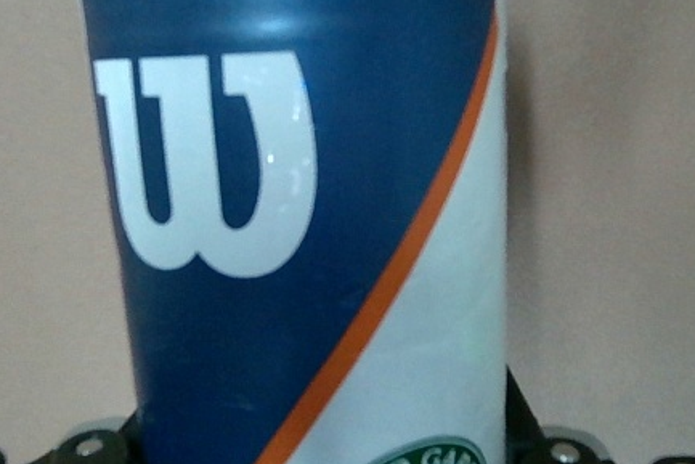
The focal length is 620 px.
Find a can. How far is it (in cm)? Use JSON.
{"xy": [294, 42], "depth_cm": 7.8}
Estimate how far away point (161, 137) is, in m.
0.085
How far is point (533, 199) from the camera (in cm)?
17.9
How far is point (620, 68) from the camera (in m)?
0.170
